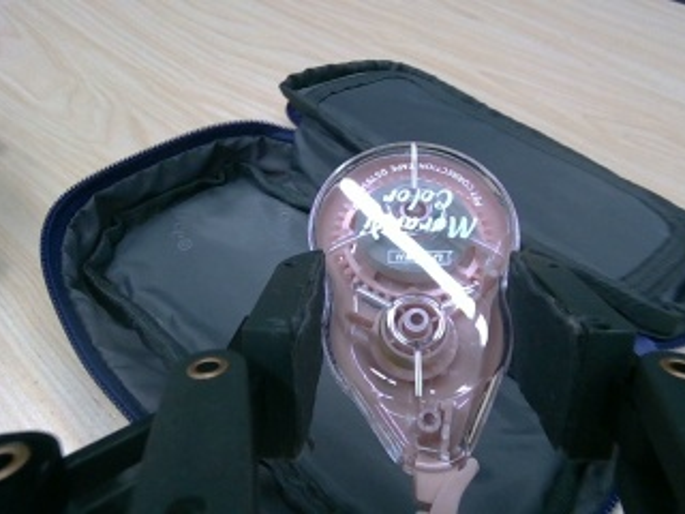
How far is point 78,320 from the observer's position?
16.7 centimetres

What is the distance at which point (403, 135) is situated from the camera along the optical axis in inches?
8.92

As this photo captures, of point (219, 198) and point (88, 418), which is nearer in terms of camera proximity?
point (88, 418)

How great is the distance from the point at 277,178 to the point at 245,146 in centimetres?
2.3

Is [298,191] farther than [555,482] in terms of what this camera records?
Yes

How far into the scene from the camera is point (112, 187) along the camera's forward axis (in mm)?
211

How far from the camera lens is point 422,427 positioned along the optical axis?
0.262ft

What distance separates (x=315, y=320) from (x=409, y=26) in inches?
12.67

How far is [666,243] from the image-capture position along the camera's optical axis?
0.179 meters

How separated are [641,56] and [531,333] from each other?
1.062 feet

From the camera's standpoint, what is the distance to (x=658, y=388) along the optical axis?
58mm

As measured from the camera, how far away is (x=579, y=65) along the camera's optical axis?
1.002 feet

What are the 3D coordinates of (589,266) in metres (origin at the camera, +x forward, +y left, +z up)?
(0.161, -0.089, -0.003)

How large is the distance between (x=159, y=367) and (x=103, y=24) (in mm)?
301

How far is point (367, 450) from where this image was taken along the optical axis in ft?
0.568

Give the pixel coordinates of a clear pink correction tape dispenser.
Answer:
[416,311]

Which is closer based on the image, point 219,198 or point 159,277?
point 159,277

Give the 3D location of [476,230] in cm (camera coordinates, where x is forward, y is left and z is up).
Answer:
(9.3, -2.7, 0.5)
